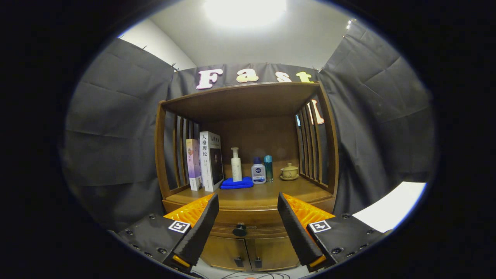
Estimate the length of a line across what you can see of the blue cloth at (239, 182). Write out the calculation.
True span: about 12.7 cm
Edge pixels: (221, 184), (252, 181)
Apparent span = sqrt((252 - 221)^2 + (184 - 181)^2) = 31 px
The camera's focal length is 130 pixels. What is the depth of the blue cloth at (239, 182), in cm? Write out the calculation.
Distance = focal length * true span / apparent span = 130 * 12.7 / 31 = 53.3 cm
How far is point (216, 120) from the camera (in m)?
0.663
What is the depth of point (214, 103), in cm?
43.7
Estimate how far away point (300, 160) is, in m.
0.619
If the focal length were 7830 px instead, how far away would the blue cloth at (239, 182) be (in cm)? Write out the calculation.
Distance = focal length * true span / apparent span = 7830 * 12.7 / 31 = 3207.8 cm
